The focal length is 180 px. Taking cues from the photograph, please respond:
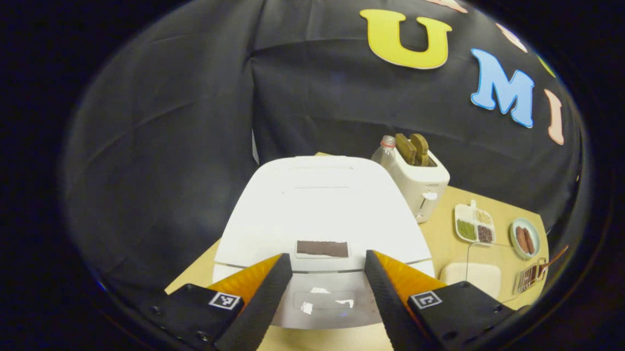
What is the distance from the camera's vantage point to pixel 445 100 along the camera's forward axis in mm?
416

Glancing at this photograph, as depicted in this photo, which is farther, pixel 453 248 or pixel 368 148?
pixel 368 148

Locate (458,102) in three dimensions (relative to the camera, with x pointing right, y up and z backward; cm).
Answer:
(48.6, 29.0, -39.4)

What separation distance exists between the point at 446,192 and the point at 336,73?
0.643 meters

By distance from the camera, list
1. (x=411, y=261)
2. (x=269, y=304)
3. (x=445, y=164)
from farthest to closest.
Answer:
(x=445, y=164), (x=411, y=261), (x=269, y=304)

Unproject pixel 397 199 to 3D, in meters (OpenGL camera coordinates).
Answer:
(0.114, -0.036, -0.217)

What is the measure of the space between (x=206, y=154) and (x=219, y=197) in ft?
0.741

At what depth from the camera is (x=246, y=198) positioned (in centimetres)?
23.0

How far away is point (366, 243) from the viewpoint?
165mm

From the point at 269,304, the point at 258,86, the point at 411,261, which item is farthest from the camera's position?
the point at 258,86

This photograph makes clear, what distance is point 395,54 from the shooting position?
0.401 m

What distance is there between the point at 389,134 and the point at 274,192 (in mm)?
521

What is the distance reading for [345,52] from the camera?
46.4cm

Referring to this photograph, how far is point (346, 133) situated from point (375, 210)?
0.518m

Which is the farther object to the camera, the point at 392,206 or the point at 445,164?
the point at 445,164

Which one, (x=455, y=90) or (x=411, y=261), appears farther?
(x=455, y=90)

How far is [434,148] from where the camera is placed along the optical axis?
53.8 centimetres

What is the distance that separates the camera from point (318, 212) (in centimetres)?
21.1

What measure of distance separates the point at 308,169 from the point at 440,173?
1.032 feet

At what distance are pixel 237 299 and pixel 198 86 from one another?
72.8 cm

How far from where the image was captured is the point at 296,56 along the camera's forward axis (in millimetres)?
530

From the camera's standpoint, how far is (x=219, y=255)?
0.152m

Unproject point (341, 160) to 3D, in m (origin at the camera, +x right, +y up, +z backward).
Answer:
(0.051, 0.030, -0.303)
